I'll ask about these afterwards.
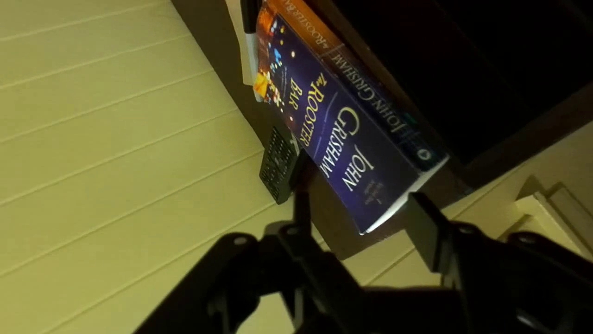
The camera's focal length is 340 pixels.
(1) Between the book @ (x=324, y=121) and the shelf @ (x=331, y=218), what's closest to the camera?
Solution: The book.
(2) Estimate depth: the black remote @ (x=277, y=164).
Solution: 416 mm.
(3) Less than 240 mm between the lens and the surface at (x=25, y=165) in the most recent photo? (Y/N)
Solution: N.
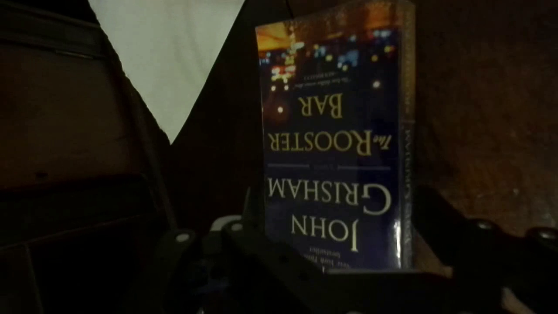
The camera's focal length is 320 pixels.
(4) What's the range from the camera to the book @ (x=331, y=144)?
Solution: 200 mm.
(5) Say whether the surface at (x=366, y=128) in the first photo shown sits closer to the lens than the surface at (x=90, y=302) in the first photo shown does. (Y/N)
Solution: Y.
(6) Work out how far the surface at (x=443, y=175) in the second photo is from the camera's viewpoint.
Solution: 205 mm.
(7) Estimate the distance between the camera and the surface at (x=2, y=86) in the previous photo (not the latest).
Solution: 466 mm.
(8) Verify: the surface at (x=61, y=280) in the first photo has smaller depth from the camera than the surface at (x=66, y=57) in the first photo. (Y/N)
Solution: Y.
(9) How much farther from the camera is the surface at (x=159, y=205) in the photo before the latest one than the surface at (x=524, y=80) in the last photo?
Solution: 275 mm.
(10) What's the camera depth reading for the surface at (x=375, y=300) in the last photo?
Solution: 80 mm.
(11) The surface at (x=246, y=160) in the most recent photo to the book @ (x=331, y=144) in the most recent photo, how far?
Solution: 119 mm.
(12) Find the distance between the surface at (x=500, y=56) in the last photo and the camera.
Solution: 183 mm.
